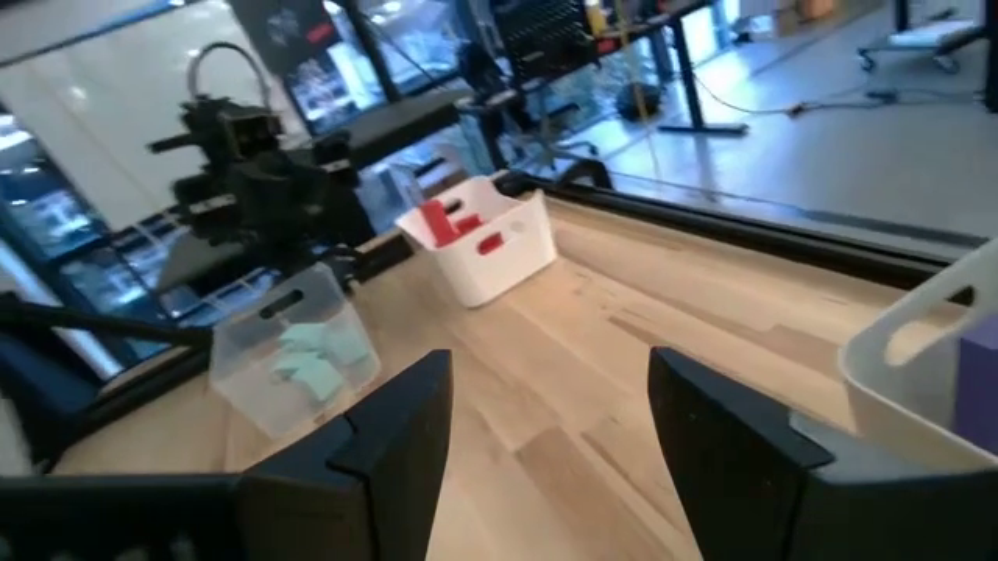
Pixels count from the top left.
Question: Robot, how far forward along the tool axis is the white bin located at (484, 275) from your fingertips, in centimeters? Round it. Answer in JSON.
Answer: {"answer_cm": 41}

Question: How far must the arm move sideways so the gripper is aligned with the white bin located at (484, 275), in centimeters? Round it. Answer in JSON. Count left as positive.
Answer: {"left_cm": 4}

